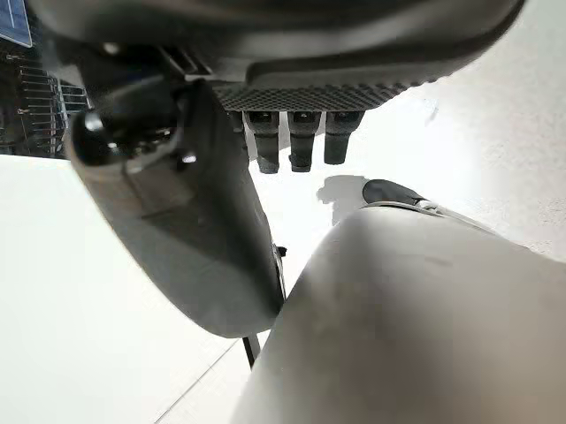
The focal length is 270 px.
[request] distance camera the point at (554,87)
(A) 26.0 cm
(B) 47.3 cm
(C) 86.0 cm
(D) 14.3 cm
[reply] B
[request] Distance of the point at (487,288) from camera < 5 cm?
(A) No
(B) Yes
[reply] A
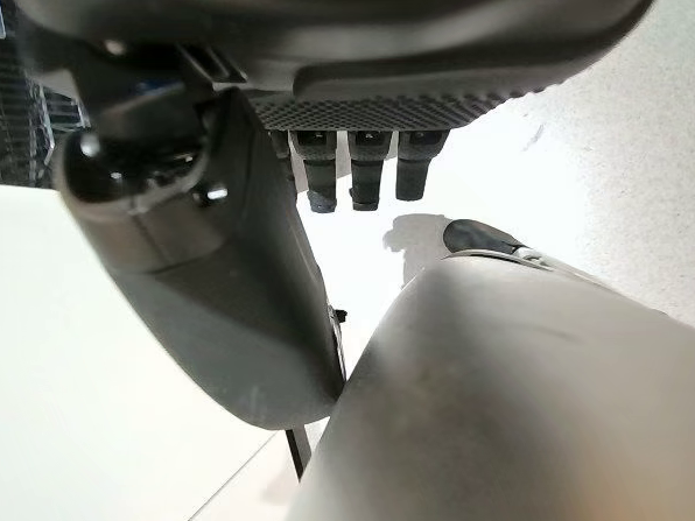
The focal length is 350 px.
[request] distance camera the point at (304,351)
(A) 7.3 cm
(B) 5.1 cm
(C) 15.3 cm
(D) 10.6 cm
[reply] A
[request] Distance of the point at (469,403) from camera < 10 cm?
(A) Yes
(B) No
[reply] A
